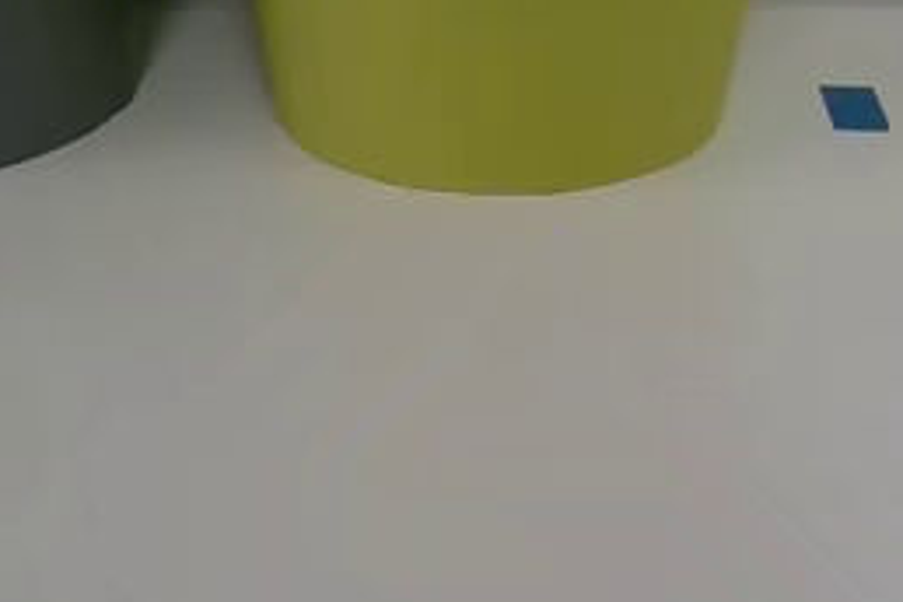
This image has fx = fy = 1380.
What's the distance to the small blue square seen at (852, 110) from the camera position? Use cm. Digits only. 47.0
